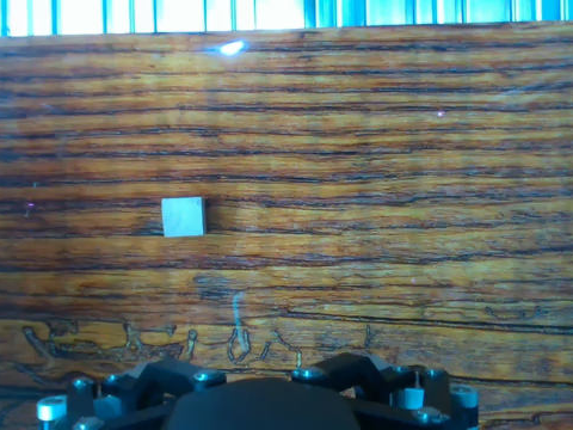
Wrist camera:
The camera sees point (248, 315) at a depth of 16.7 inches.
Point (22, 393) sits 16.4 inches from the camera.
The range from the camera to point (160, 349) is 16.6 inches.
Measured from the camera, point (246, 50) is 16.7 inches away.
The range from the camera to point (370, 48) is 16.8 inches.
